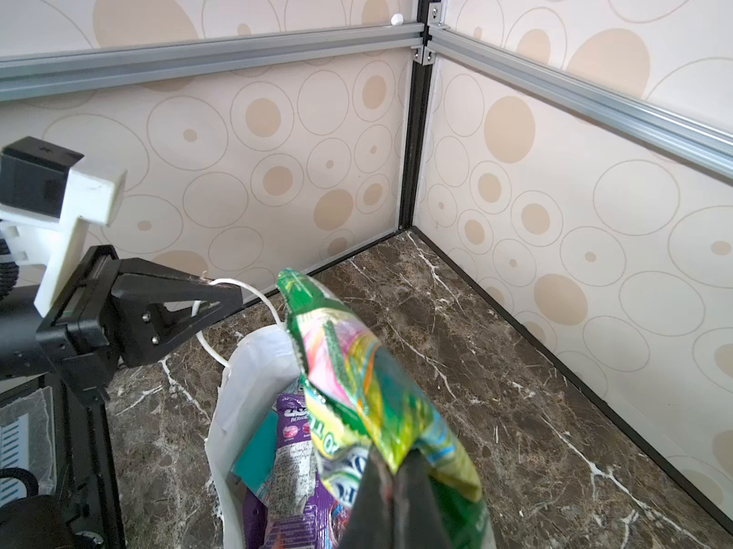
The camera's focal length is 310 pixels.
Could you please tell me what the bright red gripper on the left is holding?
The gripper is black; it holds a white cord handle.
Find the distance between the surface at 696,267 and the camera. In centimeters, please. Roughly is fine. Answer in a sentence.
From the lens, the surface at 696,267 is about 37cm away.
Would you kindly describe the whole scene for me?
A black robotic gripper on the left is holding the white cord handle of a white container with colourful packets inside. In the foreground, another gripper reaches up towards a shiny, mostly green packet. The surface is dark brown with pale veins, and the panels behind it have a beige pattern and metal rails.
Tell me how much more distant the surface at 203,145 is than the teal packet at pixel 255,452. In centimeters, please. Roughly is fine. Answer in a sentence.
Relative to the teal packet at pixel 255,452, the surface at 203,145 is further back by 17cm.
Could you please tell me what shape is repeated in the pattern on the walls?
Circles, many of them concentric
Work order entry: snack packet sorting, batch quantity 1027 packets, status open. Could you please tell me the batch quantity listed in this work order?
The batch quantity listed is 1027 packets.
